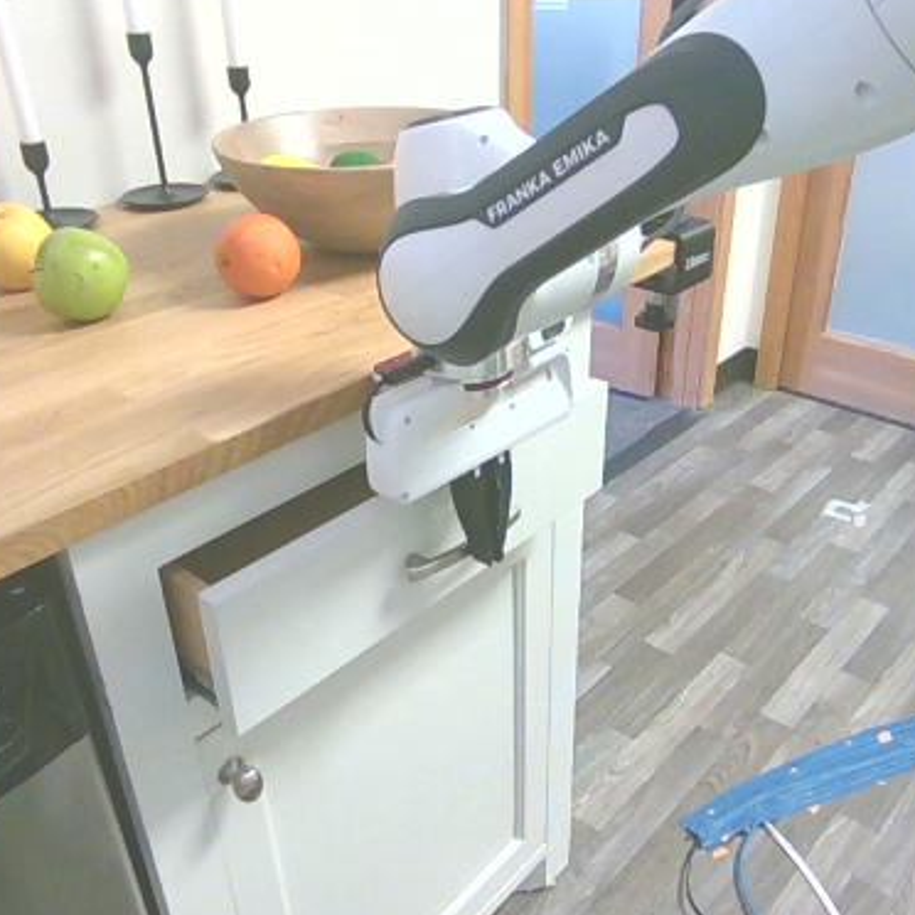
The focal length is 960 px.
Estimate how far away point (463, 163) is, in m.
0.618
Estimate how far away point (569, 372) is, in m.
0.774
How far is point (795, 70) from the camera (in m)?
0.412
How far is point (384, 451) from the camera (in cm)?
66.7
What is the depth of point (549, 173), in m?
0.471
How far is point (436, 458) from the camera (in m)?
0.696
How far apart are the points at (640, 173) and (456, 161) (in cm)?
20.2
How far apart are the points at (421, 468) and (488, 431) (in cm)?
6.8
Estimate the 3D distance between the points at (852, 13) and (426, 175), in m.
0.295
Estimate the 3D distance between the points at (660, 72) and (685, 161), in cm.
4.0
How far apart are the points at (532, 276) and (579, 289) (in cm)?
8.5
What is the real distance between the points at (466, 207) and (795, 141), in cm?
16.8
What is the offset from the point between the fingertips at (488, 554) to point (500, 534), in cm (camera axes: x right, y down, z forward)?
1.0, -1.7, -1.2
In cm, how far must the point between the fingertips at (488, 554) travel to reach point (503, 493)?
5.8
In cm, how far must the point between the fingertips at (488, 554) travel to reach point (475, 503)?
6.4
